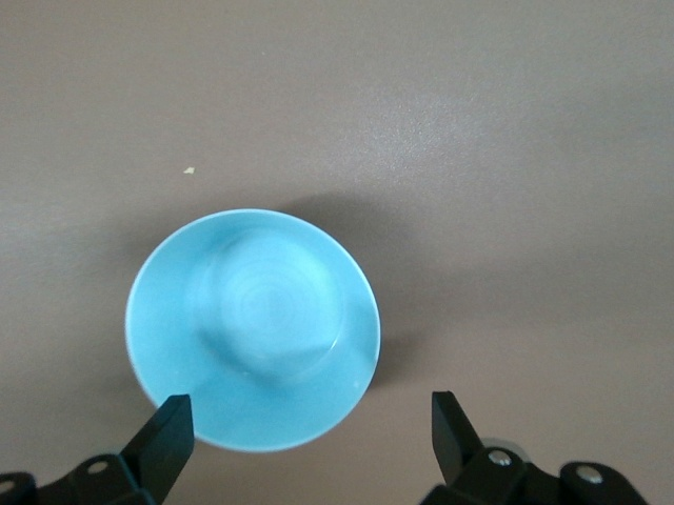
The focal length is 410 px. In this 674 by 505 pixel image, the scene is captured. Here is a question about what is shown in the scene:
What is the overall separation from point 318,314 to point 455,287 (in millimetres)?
80

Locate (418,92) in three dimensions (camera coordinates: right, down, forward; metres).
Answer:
(0.043, -0.088, 0.219)

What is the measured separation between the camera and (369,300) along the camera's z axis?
8.09 inches

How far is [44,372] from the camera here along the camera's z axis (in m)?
0.238

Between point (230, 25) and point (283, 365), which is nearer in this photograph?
point (230, 25)

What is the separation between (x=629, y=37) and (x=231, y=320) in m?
0.268

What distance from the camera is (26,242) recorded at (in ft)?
0.748

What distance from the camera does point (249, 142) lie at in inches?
8.75

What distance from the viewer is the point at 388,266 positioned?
0.231m

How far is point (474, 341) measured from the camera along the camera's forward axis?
0.238 metres

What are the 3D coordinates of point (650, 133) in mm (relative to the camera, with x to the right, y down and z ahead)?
(170, -67, 221)

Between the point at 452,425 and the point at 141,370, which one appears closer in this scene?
the point at 452,425

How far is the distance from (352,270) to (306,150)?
0.234 ft

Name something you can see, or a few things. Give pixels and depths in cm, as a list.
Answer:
- blue bowl (253, 328): 23.9 cm

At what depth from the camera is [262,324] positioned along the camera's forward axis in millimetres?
239

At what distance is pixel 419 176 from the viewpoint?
225 mm

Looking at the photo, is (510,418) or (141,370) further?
(510,418)

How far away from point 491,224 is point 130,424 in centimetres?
24.3
